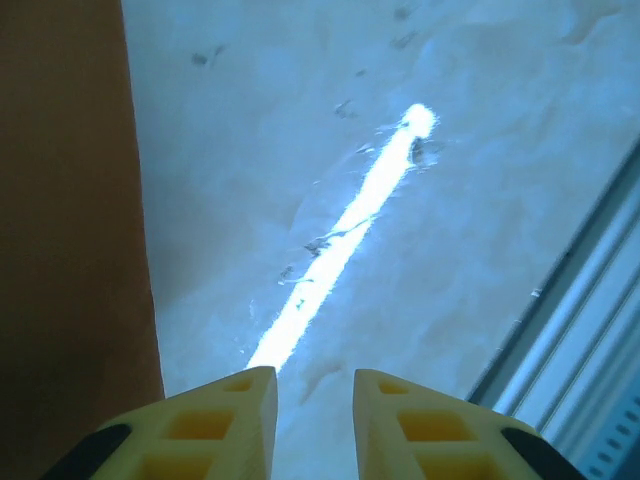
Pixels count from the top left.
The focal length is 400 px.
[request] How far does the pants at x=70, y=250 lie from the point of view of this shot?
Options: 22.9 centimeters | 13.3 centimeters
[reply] 13.3 centimeters
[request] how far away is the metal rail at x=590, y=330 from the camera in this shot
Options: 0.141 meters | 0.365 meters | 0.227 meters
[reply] 0.227 meters
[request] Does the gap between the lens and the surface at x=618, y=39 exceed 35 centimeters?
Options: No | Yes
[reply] No
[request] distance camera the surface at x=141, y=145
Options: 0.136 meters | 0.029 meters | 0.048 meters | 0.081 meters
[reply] 0.136 meters
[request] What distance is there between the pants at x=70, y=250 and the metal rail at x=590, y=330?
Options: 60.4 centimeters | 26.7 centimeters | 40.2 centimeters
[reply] 26.7 centimeters
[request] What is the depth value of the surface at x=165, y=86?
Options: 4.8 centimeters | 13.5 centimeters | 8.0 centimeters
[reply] 13.5 centimeters
